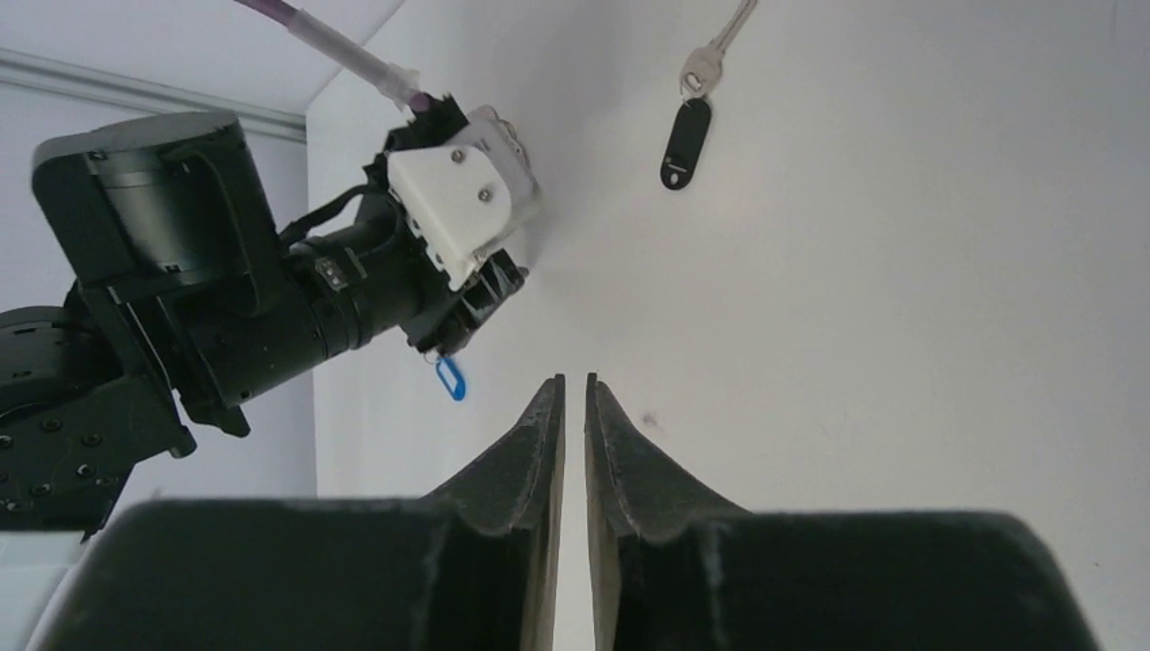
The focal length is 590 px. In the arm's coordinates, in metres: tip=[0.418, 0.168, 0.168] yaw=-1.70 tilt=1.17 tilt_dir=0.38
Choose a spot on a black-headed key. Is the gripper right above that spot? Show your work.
Black-headed key: at (688, 137)
Going straight down, the gripper lands at: (848, 373)
Offset right in the image ≈ -0.080 m
Offset up in the image ≈ 0.124 m
Image right, in the arm's axes = (cos(yaw), sin(yaw)) = (cos(-1.70), sin(-1.70)) = (-0.129, -0.992)
Image up, in the arm's axes = (-sin(yaw), cos(yaw)) = (0.992, -0.129)
Move = offset right × image right + offset up × image up = -0.080 × (-0.129, -0.992) + 0.124 × (0.992, -0.129) = (0.133, 0.063) m
New position = tip + move = (0.418, 0.168) + (0.133, 0.063) = (0.551, 0.231) m
Length of the move = √(0.133² + 0.063²) = 0.147 m
Lined up (within 0.02 m)? 0.147 ≥ 0.02, so no
